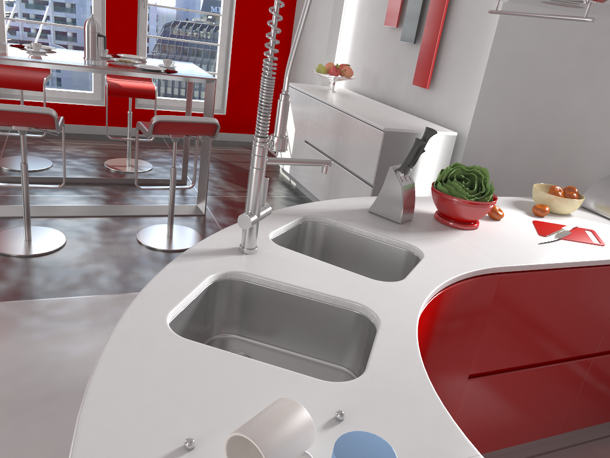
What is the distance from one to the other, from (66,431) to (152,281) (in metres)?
1.05

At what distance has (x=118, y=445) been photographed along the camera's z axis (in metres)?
0.75

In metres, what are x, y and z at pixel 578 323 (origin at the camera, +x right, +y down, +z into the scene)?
(0.95, 0.33, 1.85)

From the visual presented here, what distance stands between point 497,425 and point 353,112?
254cm

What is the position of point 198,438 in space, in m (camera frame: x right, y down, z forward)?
(-0.16, 0.31, 0.79)

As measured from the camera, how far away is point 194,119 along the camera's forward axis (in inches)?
119

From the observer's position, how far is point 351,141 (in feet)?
12.7

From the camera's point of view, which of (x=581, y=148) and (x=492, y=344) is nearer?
(x=492, y=344)

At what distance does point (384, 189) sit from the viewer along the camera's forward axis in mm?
1791

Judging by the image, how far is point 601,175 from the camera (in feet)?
8.46

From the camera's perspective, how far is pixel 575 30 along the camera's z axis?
2.69 m

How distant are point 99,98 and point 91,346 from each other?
397 cm

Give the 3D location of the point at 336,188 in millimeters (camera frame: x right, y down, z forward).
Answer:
(243, -317, 4102)

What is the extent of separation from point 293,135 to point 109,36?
2201mm

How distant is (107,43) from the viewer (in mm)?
5322

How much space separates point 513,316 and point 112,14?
16.4ft

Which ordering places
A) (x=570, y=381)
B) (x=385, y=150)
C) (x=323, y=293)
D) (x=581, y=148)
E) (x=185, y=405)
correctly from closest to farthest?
(x=185, y=405) < (x=323, y=293) < (x=570, y=381) < (x=581, y=148) < (x=385, y=150)

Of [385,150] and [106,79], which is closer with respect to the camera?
[385,150]

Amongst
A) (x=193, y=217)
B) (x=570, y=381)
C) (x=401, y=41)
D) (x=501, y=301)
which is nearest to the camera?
(x=501, y=301)

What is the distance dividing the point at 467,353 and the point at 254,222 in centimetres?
83

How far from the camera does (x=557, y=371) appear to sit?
1920mm

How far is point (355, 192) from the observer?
3.83m

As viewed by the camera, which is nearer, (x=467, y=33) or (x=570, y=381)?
(x=570, y=381)
